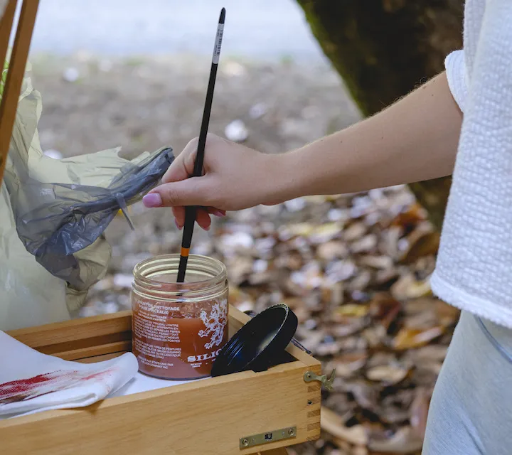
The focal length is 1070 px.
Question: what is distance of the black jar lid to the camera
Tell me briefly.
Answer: I'd say 0.856 m.

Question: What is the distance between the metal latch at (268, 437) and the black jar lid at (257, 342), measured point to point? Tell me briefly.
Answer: Roughly 0.080 m in a straight line.

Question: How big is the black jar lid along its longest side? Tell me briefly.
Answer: I'd say 0.081 m.

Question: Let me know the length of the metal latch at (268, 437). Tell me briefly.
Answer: 0.044 m end to end.

